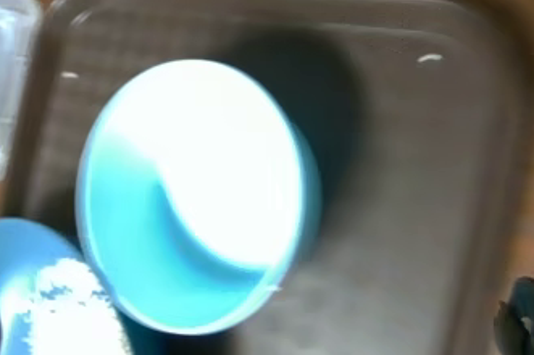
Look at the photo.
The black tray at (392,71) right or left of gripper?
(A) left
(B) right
(B) right
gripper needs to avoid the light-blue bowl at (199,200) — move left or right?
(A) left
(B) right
(B) right
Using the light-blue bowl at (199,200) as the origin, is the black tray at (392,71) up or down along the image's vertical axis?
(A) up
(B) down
(A) up
